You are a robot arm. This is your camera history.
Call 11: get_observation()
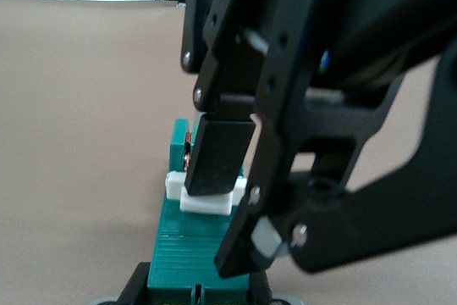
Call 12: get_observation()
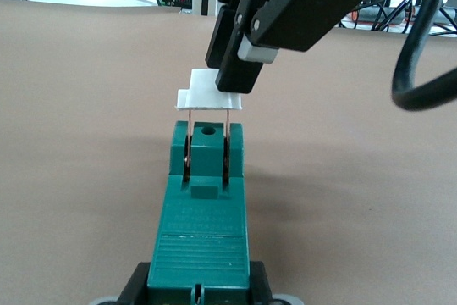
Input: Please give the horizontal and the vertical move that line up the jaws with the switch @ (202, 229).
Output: In the wrist camera view, aligning the jaws with the switch @ (202, 229) takes a move of 0.1cm right and 2.9cm up.
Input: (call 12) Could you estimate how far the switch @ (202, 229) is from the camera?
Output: The distance between the lens and the switch @ (202, 229) is 15.4cm.
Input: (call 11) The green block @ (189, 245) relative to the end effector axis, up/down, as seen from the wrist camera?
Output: In the wrist view, the vertical jog that puts the tool tip in line with the green block @ (189, 245) is 2.4cm up.
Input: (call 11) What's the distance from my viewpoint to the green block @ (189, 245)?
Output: The distance between the camera and the green block @ (189, 245) comes out to 14.6cm.
